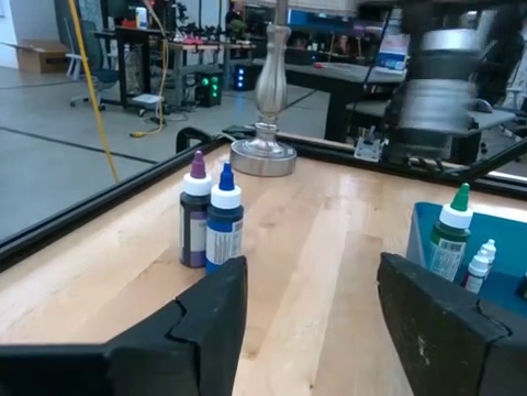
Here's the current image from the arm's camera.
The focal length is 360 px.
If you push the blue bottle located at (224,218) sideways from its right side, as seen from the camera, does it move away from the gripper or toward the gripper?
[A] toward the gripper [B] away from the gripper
B
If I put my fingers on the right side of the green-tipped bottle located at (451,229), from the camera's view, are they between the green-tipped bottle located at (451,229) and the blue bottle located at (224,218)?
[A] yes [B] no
B
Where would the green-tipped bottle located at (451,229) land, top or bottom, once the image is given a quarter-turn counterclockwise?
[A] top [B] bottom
A
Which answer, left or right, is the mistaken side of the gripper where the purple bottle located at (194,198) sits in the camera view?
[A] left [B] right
B
